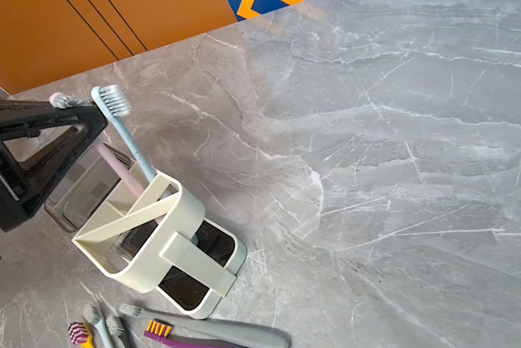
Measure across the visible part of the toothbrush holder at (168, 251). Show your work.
True size: about 13.0 cm
Edge pixels: (106, 198), (222, 297)
Size in pixels = sqrt((222 - 106)^2 + (297 - 198)^2) = 153 px
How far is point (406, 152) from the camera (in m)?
0.346
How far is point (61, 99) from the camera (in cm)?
22.1
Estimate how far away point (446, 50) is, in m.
0.399
